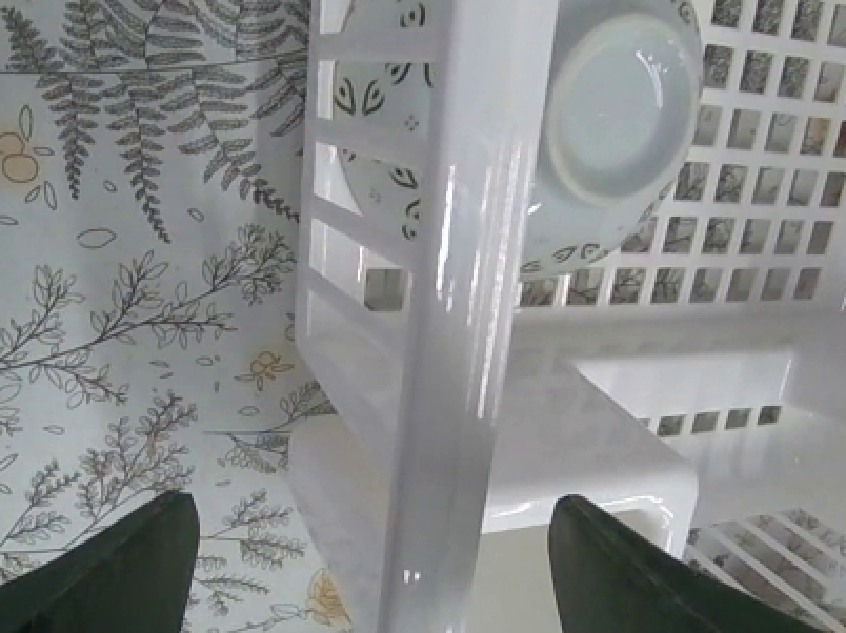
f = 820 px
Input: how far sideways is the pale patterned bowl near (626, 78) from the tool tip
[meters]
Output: right 0.065
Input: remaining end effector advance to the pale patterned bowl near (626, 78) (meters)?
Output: 0.119
